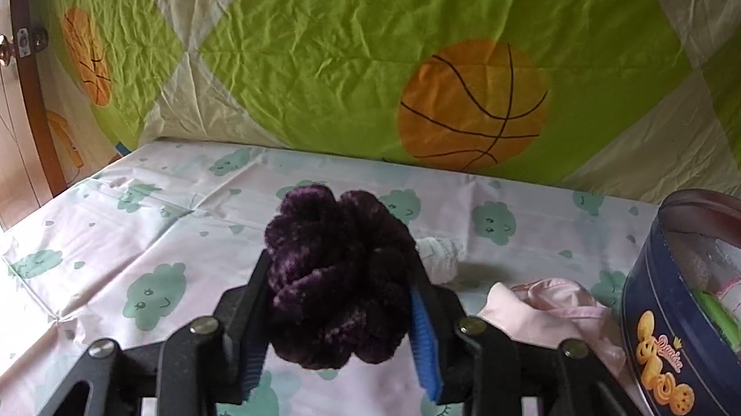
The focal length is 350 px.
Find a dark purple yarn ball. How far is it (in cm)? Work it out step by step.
Pixel: (343, 255)
Edge pixels: (268, 278), (406, 274)
Size in pixels = sqrt((406 - 268)^2 + (278 - 274)^2) = 138 px
Real size: about 4.0 cm
Depth = focal length * real size / size in pixels = 350 * 4.0 / 138 = 10.1 cm
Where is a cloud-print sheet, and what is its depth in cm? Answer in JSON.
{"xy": [138, 250], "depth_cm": 26.5}
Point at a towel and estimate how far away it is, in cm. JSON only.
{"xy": [565, 308], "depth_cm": 17.1}
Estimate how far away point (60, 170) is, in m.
0.561
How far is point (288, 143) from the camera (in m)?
0.415
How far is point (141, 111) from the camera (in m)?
0.454
